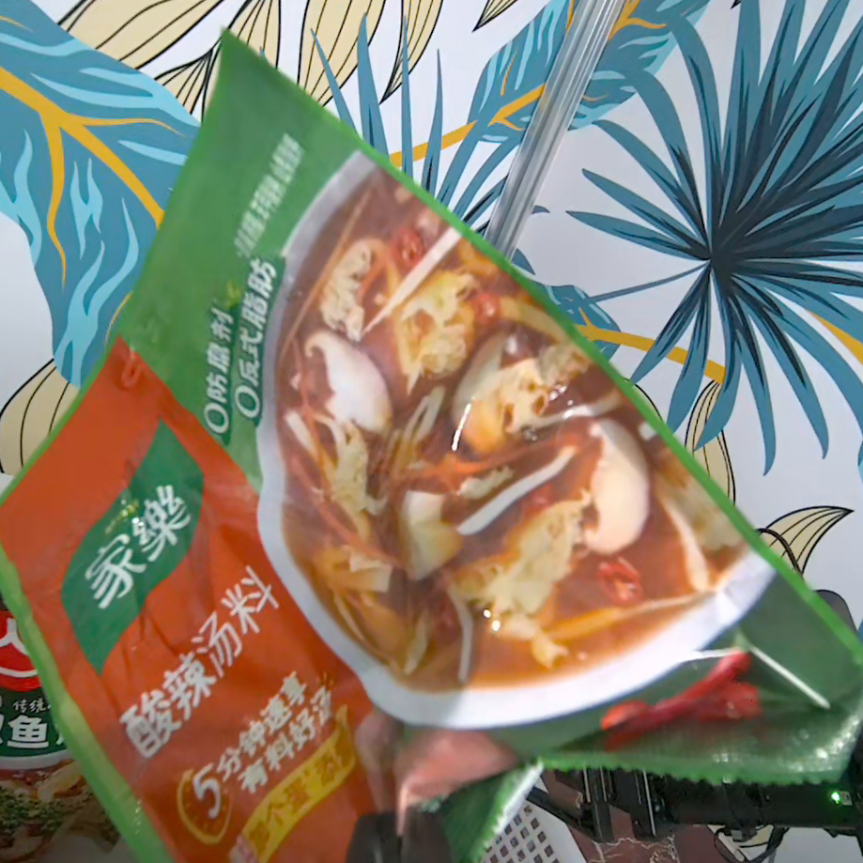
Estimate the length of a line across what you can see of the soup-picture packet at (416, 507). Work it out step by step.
Real size ~ 12.5 cm
Opposite edges: (96, 790), (597, 349)
Size in the image = sqrt((597 - 96)**2 + (790 - 349)**2) = 667 px
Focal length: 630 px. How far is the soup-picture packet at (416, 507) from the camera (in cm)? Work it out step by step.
Depth = focal length * real size / size in the image = 630 * 12.5 / 667 = 11.8 cm
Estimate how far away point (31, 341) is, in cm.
54.1
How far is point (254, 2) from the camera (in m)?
0.497
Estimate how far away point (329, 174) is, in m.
0.123
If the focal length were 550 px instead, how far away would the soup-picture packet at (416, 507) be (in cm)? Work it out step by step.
Depth = focal length * real size / size in the image = 550 * 12.5 / 667 = 10.3 cm
